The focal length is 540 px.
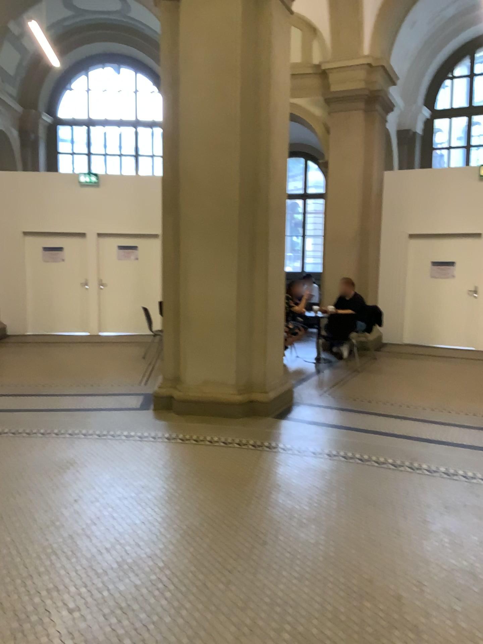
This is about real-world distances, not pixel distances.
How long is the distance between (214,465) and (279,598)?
1578mm

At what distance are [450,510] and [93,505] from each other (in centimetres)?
219

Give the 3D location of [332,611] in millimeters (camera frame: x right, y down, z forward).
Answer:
(389, 1266, 2344)

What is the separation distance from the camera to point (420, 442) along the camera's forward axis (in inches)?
178

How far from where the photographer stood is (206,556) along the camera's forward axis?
276 centimetres

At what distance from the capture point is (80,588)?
247 cm

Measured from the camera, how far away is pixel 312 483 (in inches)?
145

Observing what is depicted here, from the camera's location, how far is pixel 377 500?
3426 millimetres

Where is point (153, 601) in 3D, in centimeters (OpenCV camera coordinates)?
(-40, 125, 239)

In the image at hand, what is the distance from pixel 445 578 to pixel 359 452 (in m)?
1.68

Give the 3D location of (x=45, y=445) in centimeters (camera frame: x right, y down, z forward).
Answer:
(-158, 100, 432)

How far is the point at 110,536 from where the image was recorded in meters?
2.94

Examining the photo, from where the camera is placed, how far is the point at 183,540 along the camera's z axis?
2.90 meters

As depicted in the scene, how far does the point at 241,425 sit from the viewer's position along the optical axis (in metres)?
4.93

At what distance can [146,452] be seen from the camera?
13.7 ft
